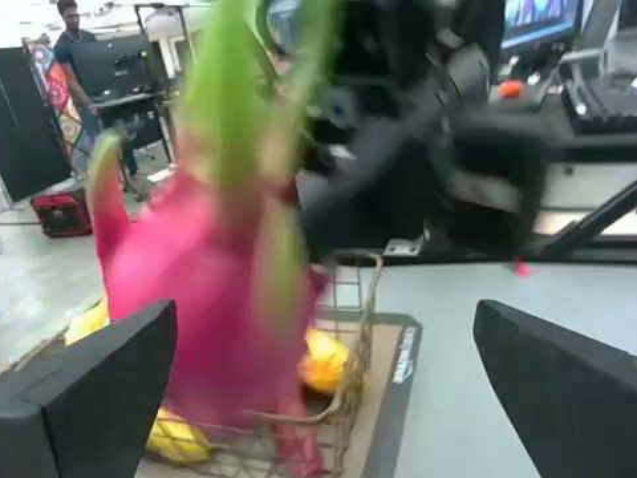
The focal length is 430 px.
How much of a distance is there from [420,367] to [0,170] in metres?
4.893

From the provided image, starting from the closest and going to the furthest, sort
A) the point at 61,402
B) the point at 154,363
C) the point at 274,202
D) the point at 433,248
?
the point at 61,402
the point at 154,363
the point at 274,202
the point at 433,248

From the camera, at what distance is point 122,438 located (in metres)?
0.076

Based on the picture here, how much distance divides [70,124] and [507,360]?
5237mm

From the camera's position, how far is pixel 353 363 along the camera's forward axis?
324 millimetres

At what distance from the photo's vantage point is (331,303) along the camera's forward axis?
58.1cm

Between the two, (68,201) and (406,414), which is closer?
(406,414)

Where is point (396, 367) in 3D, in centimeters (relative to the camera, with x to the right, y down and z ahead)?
(8.2, 13.6, 46.1)

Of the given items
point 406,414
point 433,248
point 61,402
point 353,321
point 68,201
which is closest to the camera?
point 61,402

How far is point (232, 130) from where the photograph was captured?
5.35 inches

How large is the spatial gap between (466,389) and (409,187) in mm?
310

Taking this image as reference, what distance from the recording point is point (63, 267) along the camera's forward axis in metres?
2.967

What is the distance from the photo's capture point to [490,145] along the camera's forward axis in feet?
0.567

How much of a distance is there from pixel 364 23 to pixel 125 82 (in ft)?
14.050

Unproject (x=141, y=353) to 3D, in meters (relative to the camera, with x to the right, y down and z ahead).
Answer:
(-0.035, 0.023, 0.082)

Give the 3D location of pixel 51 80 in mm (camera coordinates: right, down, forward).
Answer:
(-2744, -1630, 4216)

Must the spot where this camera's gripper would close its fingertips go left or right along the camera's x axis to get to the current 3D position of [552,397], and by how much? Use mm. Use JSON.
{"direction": "right", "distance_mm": 41}

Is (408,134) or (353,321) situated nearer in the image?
(408,134)

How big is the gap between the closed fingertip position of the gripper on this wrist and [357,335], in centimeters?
23.8

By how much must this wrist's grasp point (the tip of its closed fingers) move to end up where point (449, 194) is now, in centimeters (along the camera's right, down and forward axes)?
(5.4, -3.9, 8.1)

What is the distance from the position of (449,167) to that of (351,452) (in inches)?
11.39

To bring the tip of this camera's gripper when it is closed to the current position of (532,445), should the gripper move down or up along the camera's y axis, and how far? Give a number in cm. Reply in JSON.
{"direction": "down", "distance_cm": 2.1}

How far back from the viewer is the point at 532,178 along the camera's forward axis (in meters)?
0.169

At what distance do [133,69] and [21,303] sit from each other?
2.360m

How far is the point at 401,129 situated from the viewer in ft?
0.570

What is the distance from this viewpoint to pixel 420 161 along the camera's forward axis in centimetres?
17.8

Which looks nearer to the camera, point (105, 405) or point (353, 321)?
point (105, 405)
